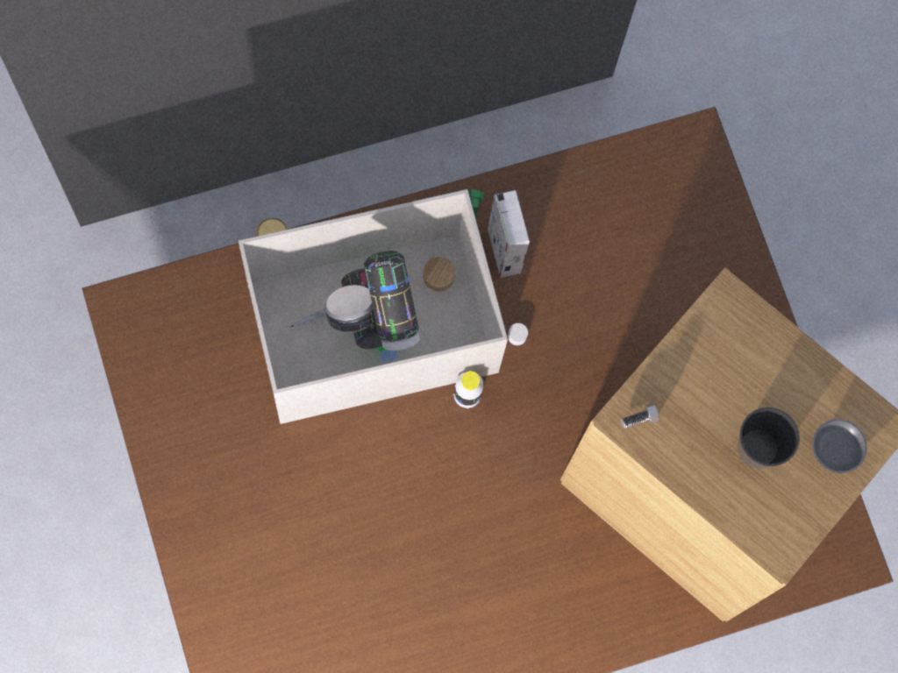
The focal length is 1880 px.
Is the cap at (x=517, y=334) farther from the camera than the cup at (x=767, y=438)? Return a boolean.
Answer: True
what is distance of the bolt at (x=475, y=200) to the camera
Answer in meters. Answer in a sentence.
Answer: From the viewpoint of this photo, the bolt at (x=475, y=200) is 3.27 metres away.
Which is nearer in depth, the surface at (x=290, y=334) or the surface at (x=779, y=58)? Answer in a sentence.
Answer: Out of the surface at (x=290, y=334) and the surface at (x=779, y=58), closest to the camera is the surface at (x=290, y=334).
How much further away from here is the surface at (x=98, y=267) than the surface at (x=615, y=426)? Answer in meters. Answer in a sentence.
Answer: The range offset of the surface at (x=98, y=267) beyond the surface at (x=615, y=426) is 1.19 metres.
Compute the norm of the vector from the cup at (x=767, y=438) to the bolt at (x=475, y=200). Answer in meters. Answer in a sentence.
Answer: The straight-line distance between the cup at (x=767, y=438) and the bolt at (x=475, y=200) is 0.79 metres.
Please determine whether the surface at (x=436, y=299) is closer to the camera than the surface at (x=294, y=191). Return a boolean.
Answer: True
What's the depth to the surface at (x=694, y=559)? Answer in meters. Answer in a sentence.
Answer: In this image, the depth of the surface at (x=694, y=559) is roughly 2.92 metres.
